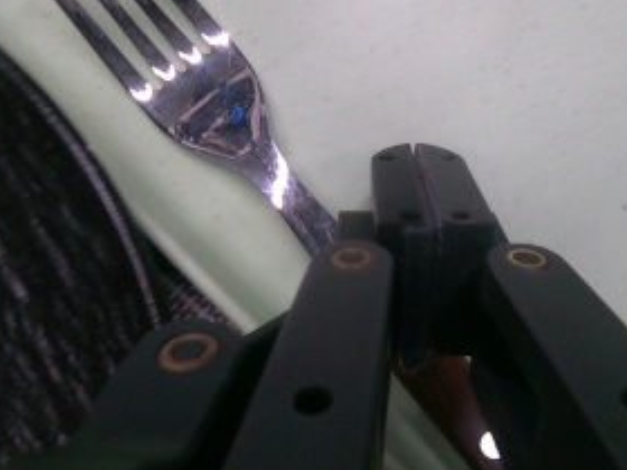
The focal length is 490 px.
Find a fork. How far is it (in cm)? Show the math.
Position in the image: (198, 95)
Endpoints: (158, 123), (239, 52)
Apparent size = √((239 − 158)² + (123 − 52)²) = 108 px
Actual size ≈ 2.3 cm
Depth = focal length × actual size / apparent size = 490 × 2.3 / 108 = 10.4 cm
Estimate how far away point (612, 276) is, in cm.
11.1
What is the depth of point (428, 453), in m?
0.10
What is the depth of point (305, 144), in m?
0.11
